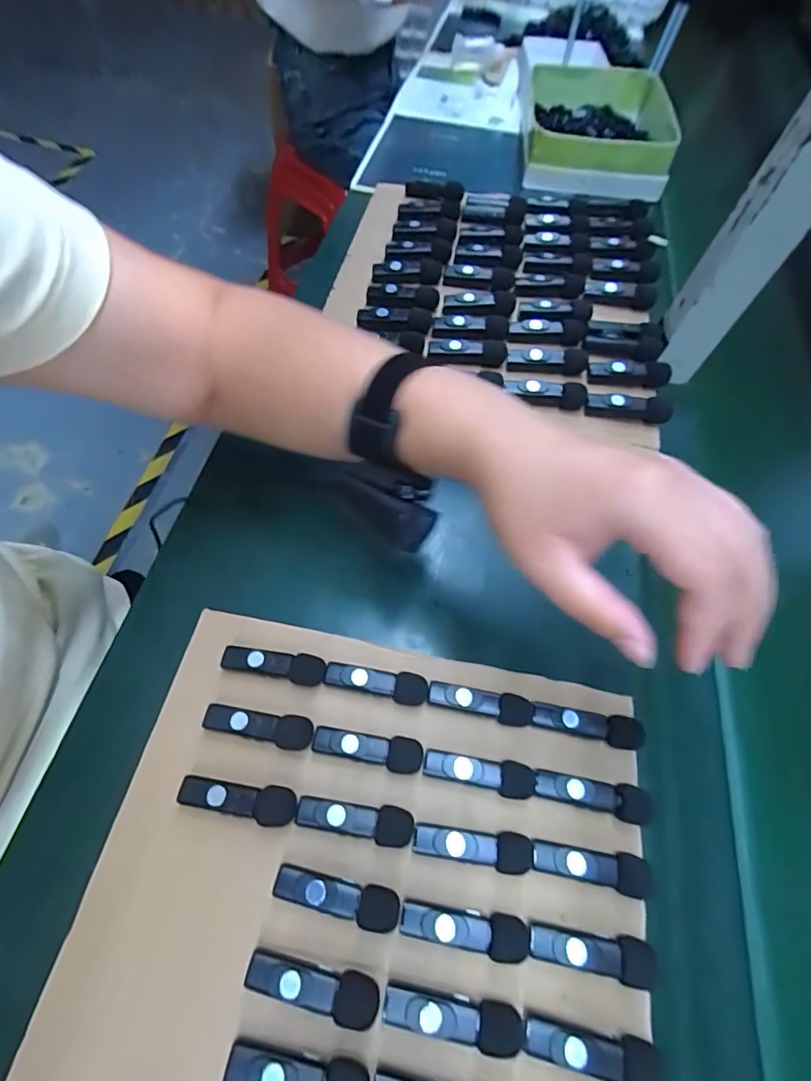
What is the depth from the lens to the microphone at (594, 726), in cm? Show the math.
Edges: (530, 720), (644, 736)
Real size across the line of sight ≈ 7.1 cm
Size in pixels = √((644 - 530)² + (736 - 720)²) = 115 px
Focal length ≈ 470 px
Depth = focal length · real size / size in pixels = 470 · 7.1 / 115 = 29.0 cm
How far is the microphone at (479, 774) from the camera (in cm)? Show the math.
Edges: (424, 759), (534, 786)
Real size across the line of sight ≈ 6.7 cm
Size in pixels = √((534 - 424)² + (786 - 759)²) = 113 px
Depth = focal length · real size / size in pixels = 470 · 6.7 / 113 = 27.9 cm
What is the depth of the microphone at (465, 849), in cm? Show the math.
Edges: (413, 838), (533, 858)
Real size across the line of sight ≈ 6.7 cm
Size in pixels = √((533 - 413)² + (858 - 838)²) = 122 px
Depth = focal length · real size / size in pixels = 470 · 6.7 / 122 = 25.8 cm
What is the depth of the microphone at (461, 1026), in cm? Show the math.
Edges: (384, 1002), (524, 1037)
Real size across the line of sight ≈ 6.9 cm
Size in pixels = √((524 - 384)² + (1037 - 1002)²) = 144 px
Depth = focal length · real size / size in pixels = 470 · 6.9 / 144 = 22.5 cm
